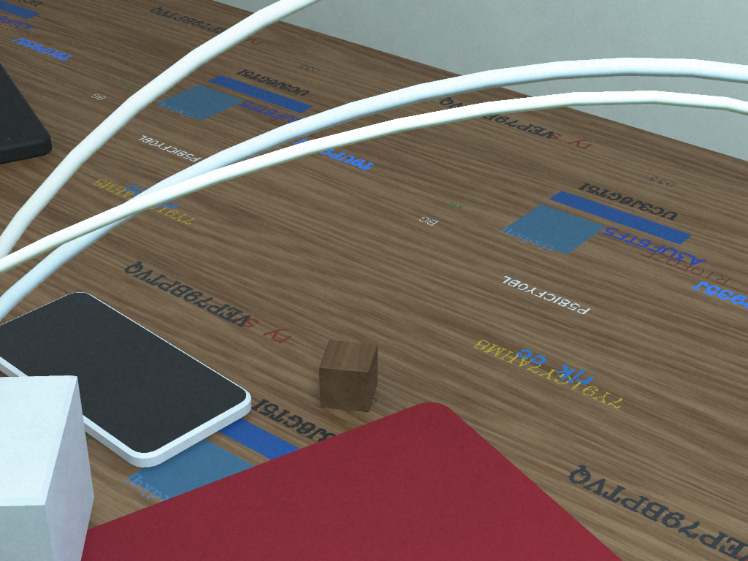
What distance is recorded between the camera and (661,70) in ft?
1.588

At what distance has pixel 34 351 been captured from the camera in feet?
2.284

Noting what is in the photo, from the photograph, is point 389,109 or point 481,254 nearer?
point 389,109

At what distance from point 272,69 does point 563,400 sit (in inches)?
17.34

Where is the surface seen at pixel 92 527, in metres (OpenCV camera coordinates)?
(-0.119, 0.104, 0.597)

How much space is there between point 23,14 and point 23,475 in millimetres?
681

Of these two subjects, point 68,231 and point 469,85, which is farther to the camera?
point 469,85

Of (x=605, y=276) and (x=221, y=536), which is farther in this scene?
(x=605, y=276)

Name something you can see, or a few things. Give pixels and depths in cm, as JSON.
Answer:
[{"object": "phone", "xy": [123, 378], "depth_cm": 67.6}]

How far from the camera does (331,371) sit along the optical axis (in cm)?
65.7

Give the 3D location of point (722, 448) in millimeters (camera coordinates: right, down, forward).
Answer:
(158, 76, 640)

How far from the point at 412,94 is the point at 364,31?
56.8 cm

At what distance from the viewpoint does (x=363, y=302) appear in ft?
2.459

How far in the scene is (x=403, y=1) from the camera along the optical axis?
3.339ft

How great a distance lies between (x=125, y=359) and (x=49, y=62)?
0.416 metres

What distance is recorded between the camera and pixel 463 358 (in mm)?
704

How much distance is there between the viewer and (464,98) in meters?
0.976

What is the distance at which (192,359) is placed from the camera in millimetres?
689
